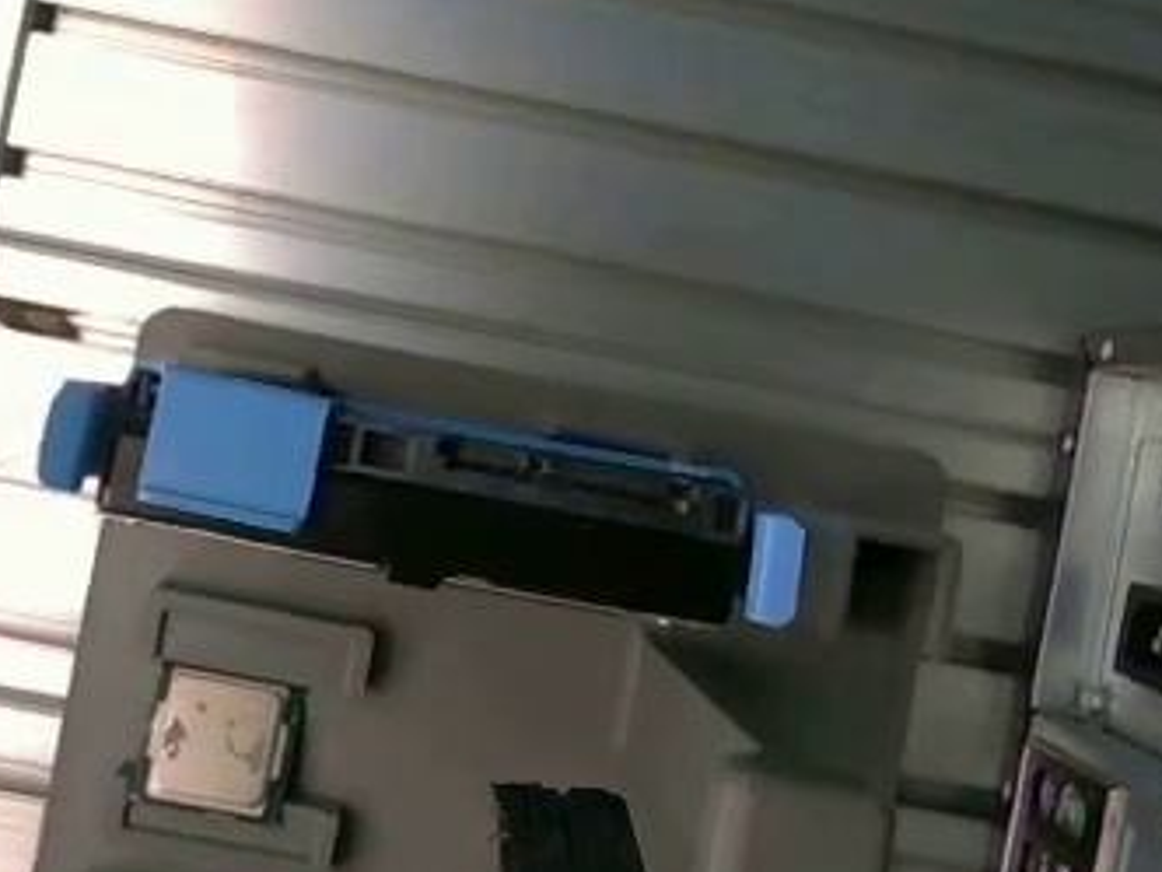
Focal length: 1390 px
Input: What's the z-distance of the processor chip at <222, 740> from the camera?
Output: 34.8 centimeters or so.
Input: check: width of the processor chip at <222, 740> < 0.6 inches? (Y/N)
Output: N
